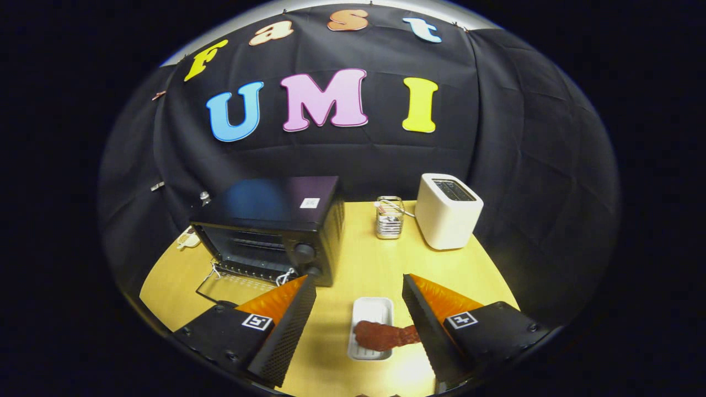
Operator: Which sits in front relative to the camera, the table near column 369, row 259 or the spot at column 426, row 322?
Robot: I'd say the spot at column 426, row 322.
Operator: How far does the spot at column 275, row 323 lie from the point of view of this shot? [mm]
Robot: Close to 69 mm.
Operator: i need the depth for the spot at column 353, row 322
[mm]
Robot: Somewhere near 245 mm.
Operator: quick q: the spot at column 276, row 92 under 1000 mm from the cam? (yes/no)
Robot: yes
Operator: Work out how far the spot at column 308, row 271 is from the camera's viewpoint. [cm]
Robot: The camera is 30.5 cm from the spot at column 308, row 271.
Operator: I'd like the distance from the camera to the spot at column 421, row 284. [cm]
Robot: It's roughly 11.8 cm from the lens.
